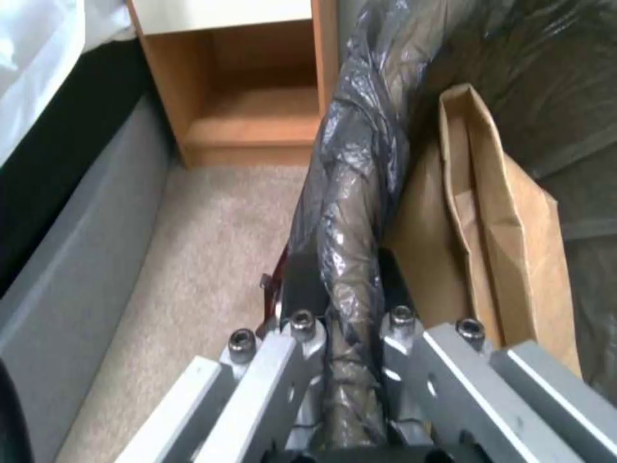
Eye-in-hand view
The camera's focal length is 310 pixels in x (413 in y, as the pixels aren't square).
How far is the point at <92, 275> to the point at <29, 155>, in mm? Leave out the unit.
169
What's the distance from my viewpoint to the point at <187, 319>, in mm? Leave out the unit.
606
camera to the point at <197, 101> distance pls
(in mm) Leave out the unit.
861
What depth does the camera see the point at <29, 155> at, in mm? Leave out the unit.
431
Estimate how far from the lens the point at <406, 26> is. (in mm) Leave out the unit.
134
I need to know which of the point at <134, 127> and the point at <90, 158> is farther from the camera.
point at <134, 127>
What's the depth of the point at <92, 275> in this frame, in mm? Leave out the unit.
532
